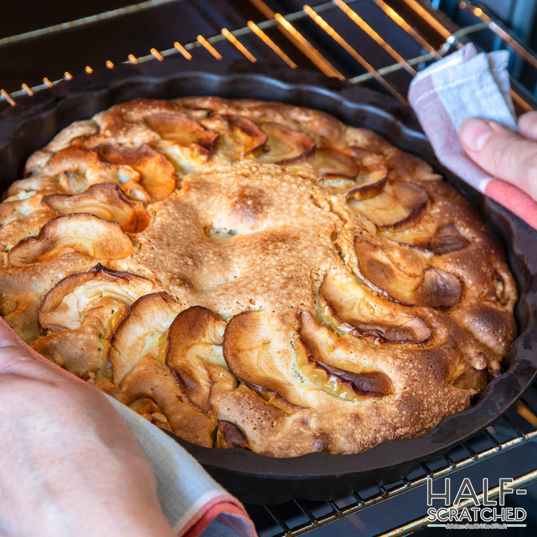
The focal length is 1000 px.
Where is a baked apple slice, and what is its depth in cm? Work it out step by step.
Location: (73, 240)
Opposite edges: (10, 250), (125, 235)
Size in pixels = √((125 − 10)² + (250 − 235)²) = 116 px
Actual size ≈ 5.8 cm
Depth = focal length × actual size / size in pixels = 1000 × 5.8 / 116 = 50.0 cm
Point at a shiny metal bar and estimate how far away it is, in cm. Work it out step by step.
Location: (354, 53)
Opposite edges: (304, 6), (407, 104)
Size in pixels = √((407 − 304)² + (104 − 6)²) = 142 px
Actual size ≈ 10.1 cm
Depth = focal length × actual size / size in pixels = 1000 × 10.1 / 142 = 71.1 cm
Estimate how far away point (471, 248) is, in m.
0.539
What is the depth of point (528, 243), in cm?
53.5
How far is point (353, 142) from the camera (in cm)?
59.6
